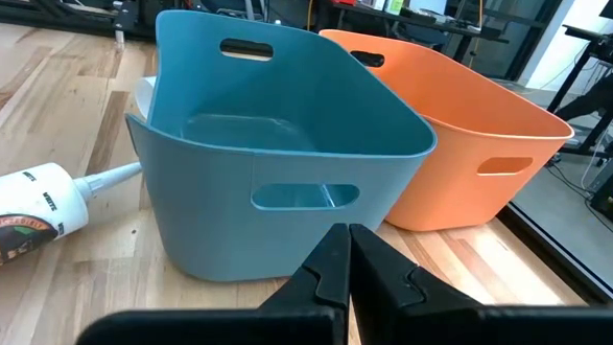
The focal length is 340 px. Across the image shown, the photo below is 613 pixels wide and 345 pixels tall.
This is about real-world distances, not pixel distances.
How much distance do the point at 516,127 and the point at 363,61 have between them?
21.9 centimetres

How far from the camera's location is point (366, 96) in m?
0.30

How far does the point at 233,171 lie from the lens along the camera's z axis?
0.17 m

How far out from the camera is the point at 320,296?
0.06 meters

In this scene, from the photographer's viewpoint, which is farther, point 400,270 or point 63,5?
point 63,5

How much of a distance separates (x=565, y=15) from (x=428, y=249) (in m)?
4.39

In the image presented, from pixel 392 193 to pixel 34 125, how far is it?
1.172 ft

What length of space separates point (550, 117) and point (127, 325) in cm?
40.4

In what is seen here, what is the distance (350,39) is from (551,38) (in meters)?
4.22

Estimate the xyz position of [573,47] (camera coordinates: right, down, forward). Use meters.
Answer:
(2.872, -1.343, 3.484)

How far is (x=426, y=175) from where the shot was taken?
0.905 ft

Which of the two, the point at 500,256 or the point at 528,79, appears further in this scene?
the point at 528,79

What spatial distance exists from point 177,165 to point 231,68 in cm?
27.1

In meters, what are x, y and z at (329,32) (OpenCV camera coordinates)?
(0.031, -0.184, 0.448)

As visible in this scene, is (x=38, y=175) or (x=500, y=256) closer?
(x=38, y=175)

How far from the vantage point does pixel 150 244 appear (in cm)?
25.2

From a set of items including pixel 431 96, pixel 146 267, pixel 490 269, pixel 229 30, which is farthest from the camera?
pixel 431 96

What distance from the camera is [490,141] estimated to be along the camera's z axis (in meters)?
0.25

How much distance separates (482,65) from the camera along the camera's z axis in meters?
3.86

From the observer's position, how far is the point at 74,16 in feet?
1.97

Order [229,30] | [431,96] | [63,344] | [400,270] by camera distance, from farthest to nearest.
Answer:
[431,96]
[229,30]
[63,344]
[400,270]

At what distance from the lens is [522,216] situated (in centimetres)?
35.0

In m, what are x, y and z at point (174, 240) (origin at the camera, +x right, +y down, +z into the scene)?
(-0.078, 0.041, 0.206)
